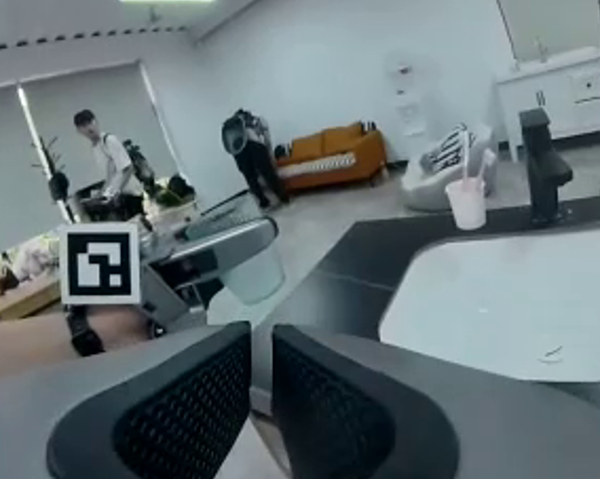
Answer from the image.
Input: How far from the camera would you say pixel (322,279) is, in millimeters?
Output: About 593 mm.
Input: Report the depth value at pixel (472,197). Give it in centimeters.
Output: About 52 cm.
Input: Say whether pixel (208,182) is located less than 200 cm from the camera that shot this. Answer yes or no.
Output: No.
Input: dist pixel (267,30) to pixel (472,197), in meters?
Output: About 4.07 m.
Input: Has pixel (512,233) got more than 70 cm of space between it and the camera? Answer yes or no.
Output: No.
